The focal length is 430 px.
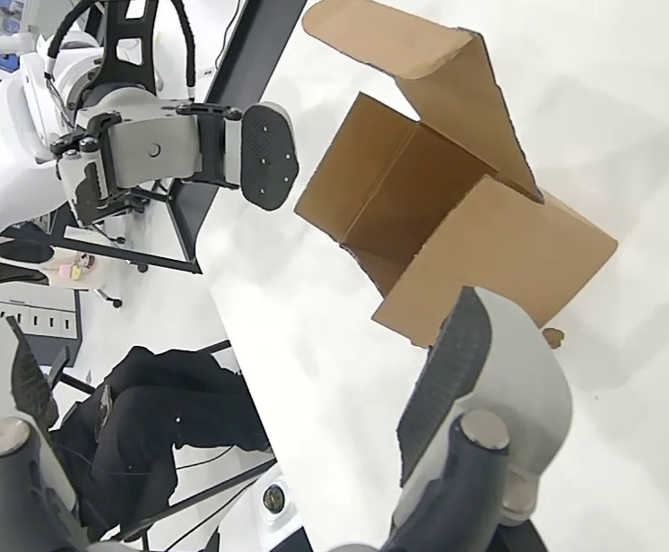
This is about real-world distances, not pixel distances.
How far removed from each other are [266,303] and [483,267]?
0.280m

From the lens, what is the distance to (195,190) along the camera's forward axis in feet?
3.666

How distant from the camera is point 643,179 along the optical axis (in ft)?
0.757

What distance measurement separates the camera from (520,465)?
0.274 feet

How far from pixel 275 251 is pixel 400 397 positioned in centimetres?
20.2

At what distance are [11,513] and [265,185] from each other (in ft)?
0.713

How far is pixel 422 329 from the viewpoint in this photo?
207mm

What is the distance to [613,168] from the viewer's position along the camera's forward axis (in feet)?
0.791

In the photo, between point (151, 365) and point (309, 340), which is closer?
point (309, 340)

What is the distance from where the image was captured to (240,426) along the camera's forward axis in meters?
1.029

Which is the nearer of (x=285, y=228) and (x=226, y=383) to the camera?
(x=285, y=228)

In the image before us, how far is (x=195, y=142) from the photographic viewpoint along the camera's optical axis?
0.260 metres

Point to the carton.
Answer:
(453,196)

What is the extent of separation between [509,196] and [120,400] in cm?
97.0

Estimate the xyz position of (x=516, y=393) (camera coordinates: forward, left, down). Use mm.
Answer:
(82, -31, 21)

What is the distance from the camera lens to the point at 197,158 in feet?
0.874

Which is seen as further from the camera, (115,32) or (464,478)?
(115,32)

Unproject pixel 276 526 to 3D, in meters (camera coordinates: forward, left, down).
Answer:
(0.687, 0.094, 0.406)
